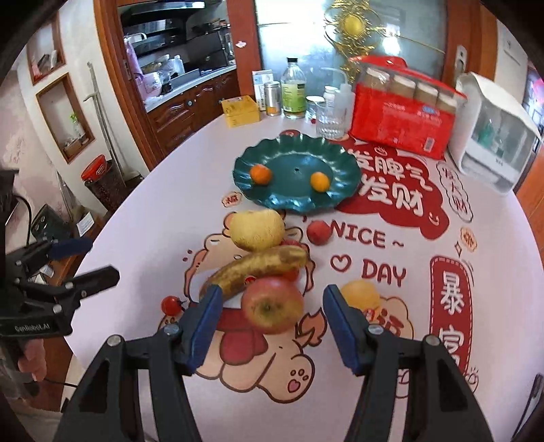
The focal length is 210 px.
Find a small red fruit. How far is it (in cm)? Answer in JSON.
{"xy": [318, 232], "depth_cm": 27.6}
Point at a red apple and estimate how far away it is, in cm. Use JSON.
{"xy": [272, 303], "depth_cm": 19.6}
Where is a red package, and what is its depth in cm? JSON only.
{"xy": [418, 124], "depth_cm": 36.4}
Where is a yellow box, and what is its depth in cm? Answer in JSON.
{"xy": [240, 111], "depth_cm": 53.5}
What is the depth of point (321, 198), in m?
0.34
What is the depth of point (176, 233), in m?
0.33
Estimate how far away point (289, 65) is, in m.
0.45
